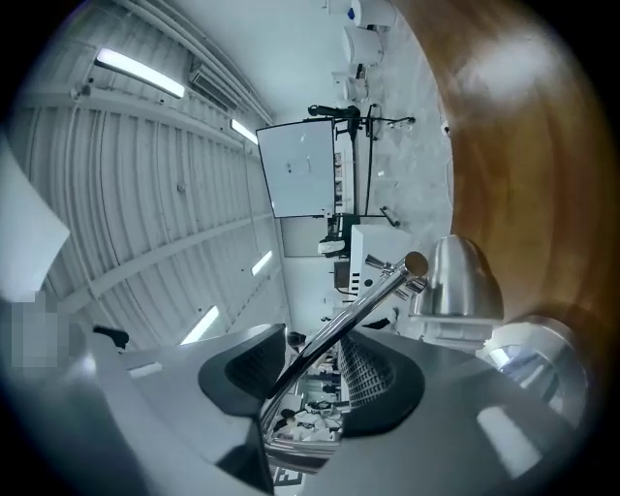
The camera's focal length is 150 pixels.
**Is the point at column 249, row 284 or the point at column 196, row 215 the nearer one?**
The point at column 196, row 215.

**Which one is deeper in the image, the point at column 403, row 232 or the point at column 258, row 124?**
The point at column 258, row 124.

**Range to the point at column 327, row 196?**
1.71 meters.

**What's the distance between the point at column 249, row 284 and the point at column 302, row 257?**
1.81 meters.

